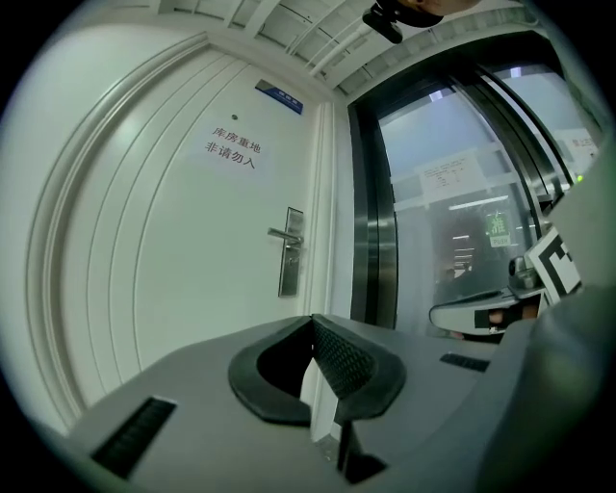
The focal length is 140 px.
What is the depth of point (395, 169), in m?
0.752
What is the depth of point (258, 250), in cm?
46.0
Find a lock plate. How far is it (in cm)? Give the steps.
Position in the image: (290, 266)
Opposite edges: (286, 296), (295, 209)
Size in pixels = √((295 − 286)² + (296 − 209)²) = 87 px
Physical size ≈ 33.4 cm
Distance from the camera = focal length × physical size ÷ size in pixels = 140 × 33.4 ÷ 87 = 53.7 cm
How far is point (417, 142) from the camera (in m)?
0.644
